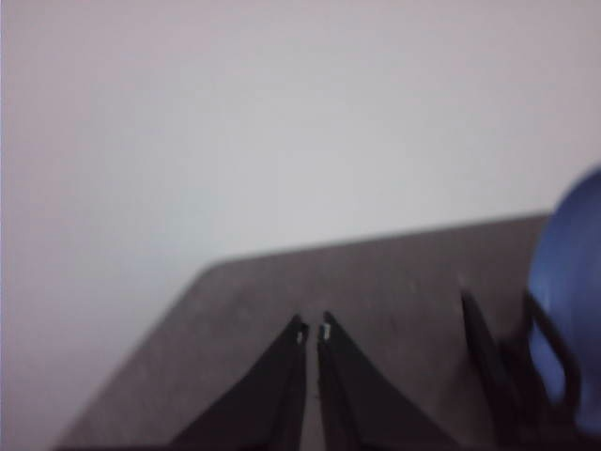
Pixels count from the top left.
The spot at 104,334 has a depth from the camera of 35.0 inches.
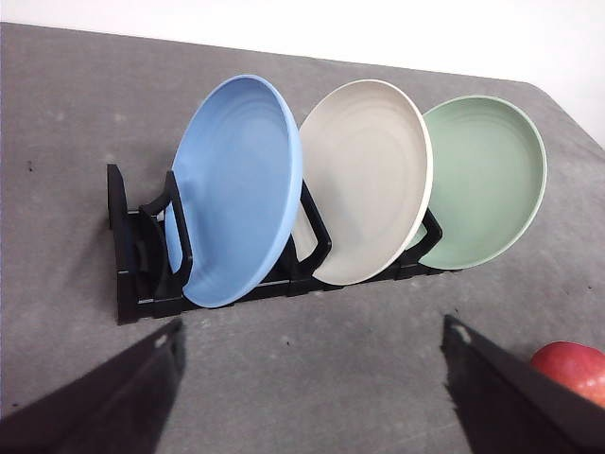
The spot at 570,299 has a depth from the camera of 23.2 inches.
